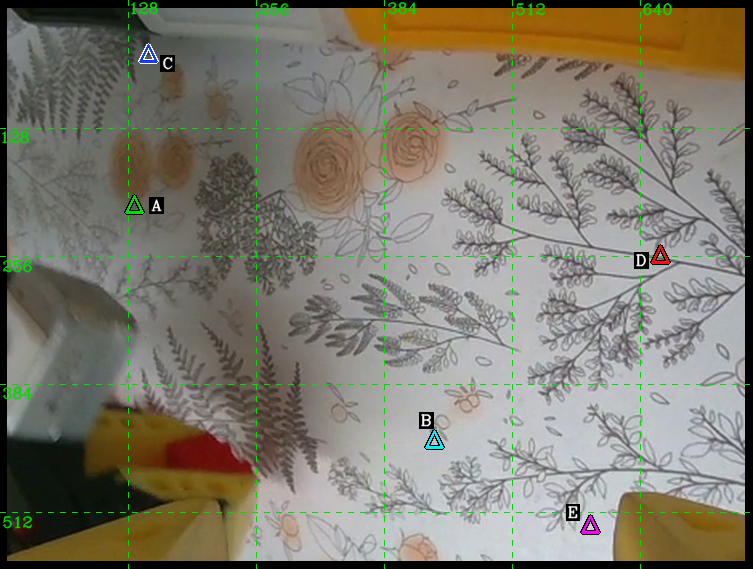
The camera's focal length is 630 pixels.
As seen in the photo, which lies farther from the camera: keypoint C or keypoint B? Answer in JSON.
{"estimate": "keypoint C"}
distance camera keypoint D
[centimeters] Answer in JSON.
{"estimate_cm": 18.4}
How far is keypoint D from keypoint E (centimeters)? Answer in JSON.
{"estimate_cm": 9.3}
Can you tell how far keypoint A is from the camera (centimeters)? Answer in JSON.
{"estimate_cm": 35.3}
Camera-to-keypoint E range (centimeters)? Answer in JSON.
{"estimate_cm": 20.3}
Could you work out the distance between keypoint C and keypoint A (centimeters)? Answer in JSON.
{"estimate_cm": 8.0}
